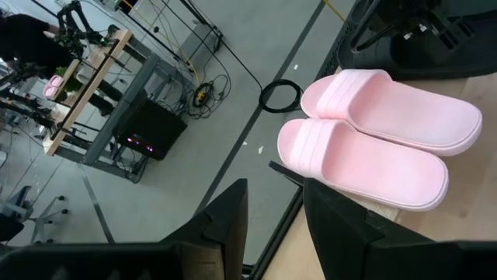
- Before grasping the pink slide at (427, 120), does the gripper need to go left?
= no
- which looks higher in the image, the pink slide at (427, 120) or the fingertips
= the pink slide at (427, 120)
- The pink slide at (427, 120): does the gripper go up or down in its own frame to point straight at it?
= down
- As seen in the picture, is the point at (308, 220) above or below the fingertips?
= below
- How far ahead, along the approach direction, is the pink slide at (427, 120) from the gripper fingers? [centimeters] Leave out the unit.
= 21.4
